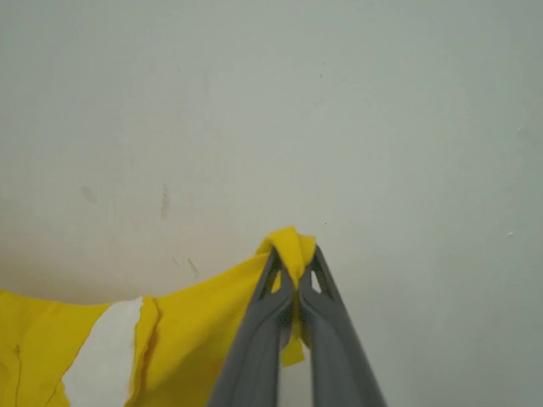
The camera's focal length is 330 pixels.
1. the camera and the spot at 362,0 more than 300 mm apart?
No
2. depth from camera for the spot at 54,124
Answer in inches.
9.4 in
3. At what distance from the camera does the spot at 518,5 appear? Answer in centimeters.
14.5 cm
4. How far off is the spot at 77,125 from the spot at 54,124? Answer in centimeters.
1.8 cm
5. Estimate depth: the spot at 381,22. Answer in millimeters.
164 mm
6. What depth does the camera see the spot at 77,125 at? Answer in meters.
0.236 m
